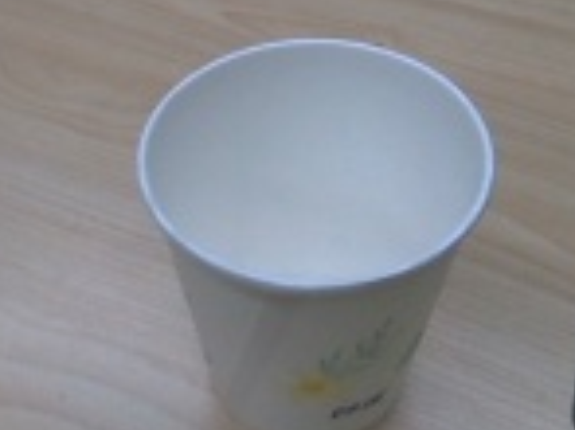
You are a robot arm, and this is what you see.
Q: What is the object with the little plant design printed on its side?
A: A paper cup
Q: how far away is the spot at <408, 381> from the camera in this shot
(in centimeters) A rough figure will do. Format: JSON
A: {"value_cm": 24}
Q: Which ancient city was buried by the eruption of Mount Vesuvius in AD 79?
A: Pompeii was buried by that eruption, along with nearby towns such as Herculaneum.
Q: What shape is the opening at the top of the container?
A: The opening is round, looking like an oval from this angle.
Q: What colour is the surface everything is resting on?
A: The surface is a light brown or beige.
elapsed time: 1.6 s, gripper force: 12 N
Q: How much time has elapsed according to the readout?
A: The elapsed time is 1.6 s.
